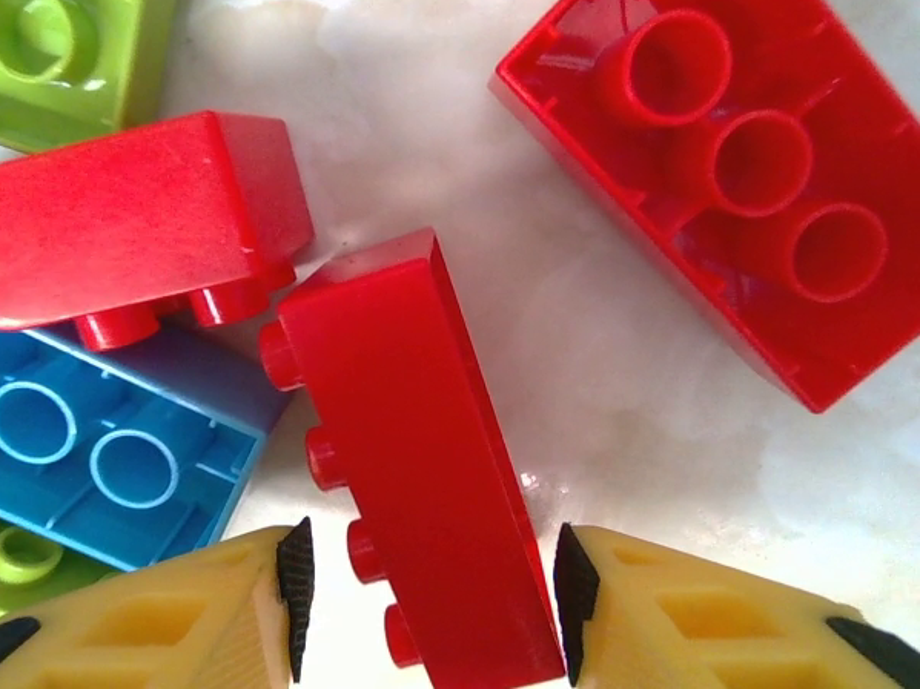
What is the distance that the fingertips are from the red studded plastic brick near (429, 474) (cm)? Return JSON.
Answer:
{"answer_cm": 2.5}
